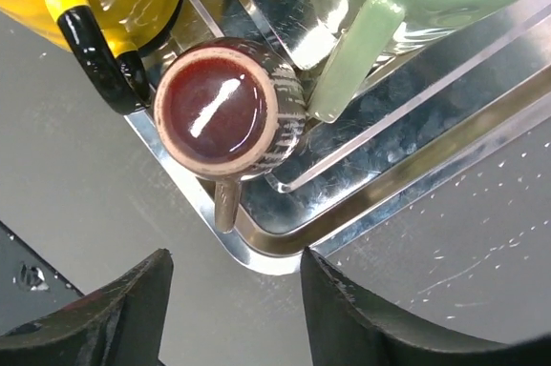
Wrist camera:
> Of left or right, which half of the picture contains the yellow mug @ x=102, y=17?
Left.
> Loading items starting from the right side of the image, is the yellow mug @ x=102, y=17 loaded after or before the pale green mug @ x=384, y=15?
After.
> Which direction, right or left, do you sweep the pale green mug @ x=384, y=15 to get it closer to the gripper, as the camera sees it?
Left.
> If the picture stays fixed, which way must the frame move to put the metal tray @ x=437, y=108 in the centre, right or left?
Right.
